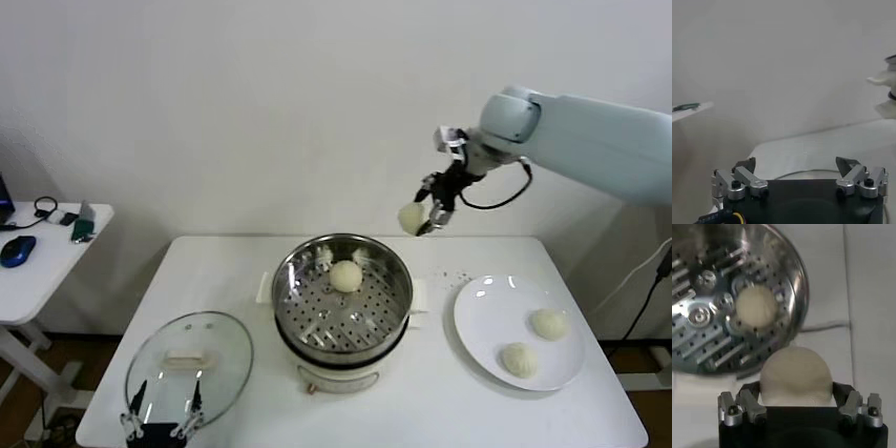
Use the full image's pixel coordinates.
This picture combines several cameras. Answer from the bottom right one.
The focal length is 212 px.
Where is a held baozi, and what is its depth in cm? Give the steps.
Position in the image: (794, 376)
Edges: (760, 376), (831, 376)
Size in pixels = 831 - 760 = 71 px
Real size ≈ 7.7 cm
Depth = focal length · real size / size in pixels = 212 · 7.7 / 71 = 23.0 cm
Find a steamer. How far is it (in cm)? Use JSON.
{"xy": [709, 292], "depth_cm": 39.5}
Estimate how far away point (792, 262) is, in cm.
37.8
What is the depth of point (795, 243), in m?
0.646
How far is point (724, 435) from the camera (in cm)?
13.5
